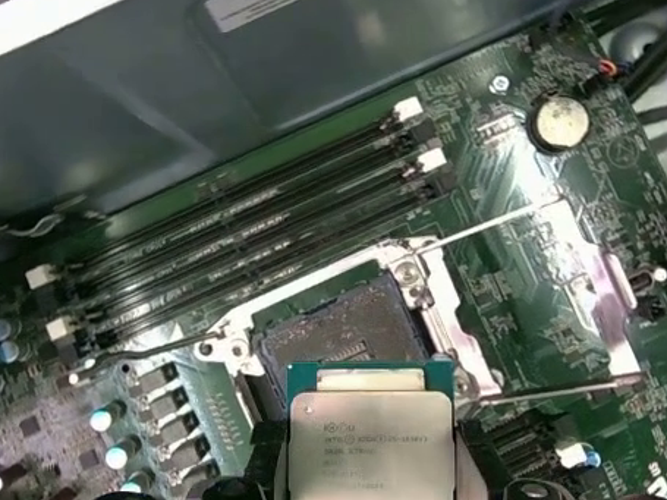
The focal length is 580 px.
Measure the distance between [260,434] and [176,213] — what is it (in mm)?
106

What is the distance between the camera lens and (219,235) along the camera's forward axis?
22.4 cm

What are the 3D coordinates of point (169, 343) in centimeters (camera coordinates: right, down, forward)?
(-5.7, 3.3, 20.5)

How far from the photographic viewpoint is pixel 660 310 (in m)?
0.21

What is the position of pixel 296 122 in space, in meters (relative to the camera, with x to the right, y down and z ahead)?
(-0.014, -0.049, 0.221)

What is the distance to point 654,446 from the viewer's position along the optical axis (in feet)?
0.73

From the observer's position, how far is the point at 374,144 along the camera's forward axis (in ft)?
0.73

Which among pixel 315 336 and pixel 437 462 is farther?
pixel 315 336

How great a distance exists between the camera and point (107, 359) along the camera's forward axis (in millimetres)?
226

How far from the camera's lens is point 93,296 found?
224mm

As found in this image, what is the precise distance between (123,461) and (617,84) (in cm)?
23.6

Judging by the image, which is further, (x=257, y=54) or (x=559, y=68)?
(x=559, y=68)

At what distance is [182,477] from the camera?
0.728 ft

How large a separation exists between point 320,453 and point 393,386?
0.085 ft

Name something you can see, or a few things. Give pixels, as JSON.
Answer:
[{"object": "cpu cover", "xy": [601, 283]}]

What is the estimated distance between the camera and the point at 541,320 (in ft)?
0.73

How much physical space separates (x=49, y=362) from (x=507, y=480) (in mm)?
182

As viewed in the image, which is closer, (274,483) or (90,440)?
(274,483)
